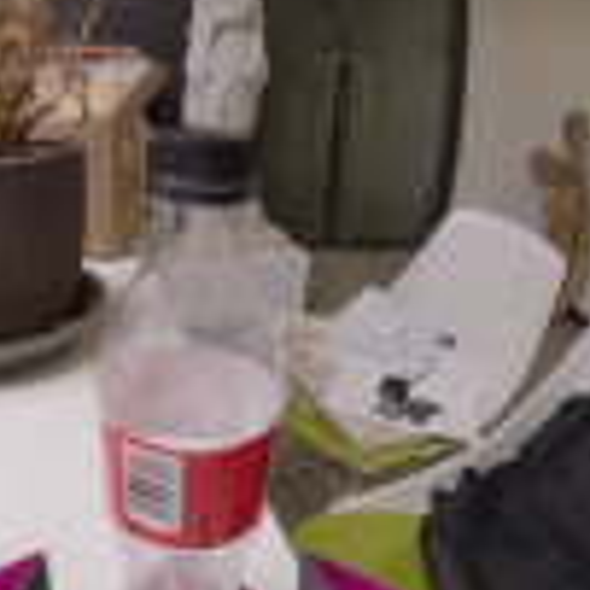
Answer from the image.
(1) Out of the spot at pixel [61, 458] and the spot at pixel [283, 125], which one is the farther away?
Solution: The spot at pixel [283, 125]
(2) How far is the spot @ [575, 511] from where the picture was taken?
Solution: 53.5 cm
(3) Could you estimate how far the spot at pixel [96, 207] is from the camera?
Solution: 68.7 cm
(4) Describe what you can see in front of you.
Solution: A clear bottle with a dark cap and a red label stands on a white table beside a potted plant, with white chairs with green seats, one holding papers, in the background.
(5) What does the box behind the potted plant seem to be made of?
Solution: It looks like it's made of brown cardboard.
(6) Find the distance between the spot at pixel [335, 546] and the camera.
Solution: 64.2 cm
